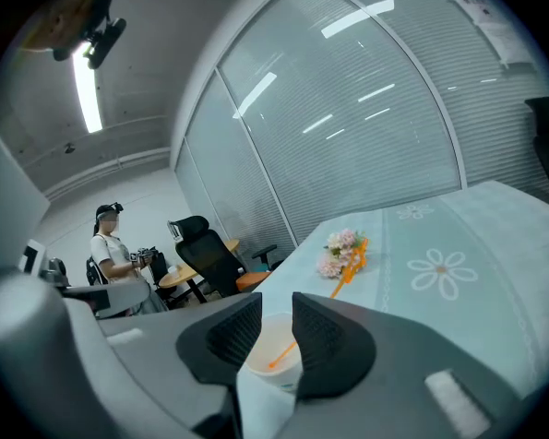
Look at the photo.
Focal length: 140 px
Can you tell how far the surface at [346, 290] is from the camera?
28.8 cm
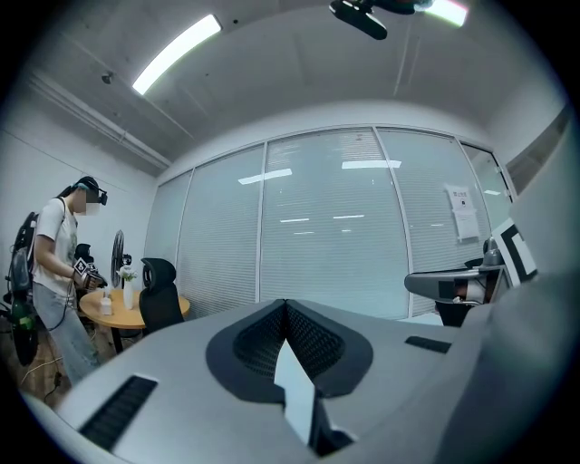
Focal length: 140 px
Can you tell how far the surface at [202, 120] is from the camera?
185.1 cm
